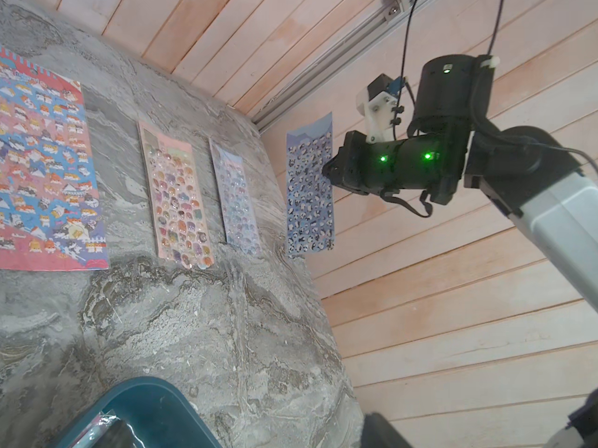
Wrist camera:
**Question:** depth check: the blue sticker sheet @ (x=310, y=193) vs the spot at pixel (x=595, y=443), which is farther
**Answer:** blue sticker sheet @ (x=310, y=193)

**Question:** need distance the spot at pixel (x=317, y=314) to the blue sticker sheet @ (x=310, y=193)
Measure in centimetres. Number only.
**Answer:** 27.3

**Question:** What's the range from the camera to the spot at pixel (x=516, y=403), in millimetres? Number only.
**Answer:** 610

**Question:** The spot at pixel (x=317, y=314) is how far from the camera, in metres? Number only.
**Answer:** 0.643

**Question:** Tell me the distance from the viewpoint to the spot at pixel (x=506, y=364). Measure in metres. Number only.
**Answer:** 0.619

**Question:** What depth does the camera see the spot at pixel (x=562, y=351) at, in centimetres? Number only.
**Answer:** 59.2

